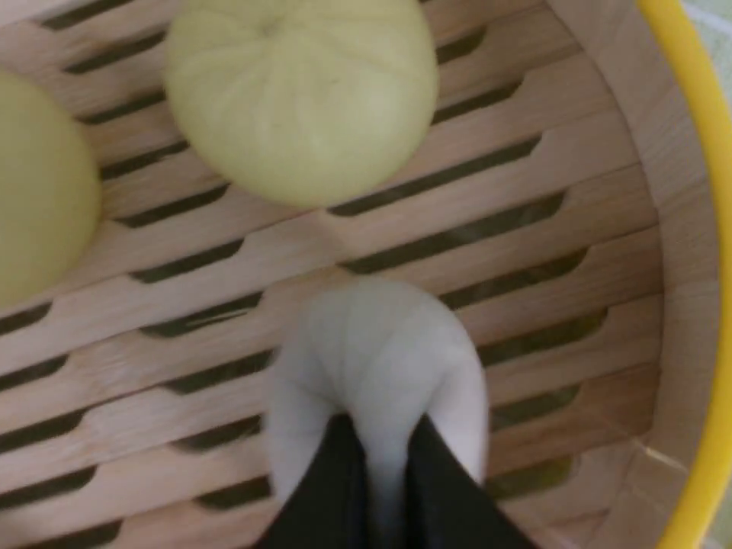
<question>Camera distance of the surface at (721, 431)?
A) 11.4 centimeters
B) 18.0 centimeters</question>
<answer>A</answer>
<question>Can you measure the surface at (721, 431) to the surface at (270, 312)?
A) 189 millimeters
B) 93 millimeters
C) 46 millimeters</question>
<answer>B</answer>
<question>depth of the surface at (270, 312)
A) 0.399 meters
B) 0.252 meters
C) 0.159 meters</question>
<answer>C</answer>
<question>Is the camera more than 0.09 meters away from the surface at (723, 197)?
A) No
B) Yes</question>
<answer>B</answer>
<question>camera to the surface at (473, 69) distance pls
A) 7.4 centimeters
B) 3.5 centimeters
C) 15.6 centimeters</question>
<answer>C</answer>
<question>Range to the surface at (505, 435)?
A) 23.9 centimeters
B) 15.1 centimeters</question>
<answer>B</answer>
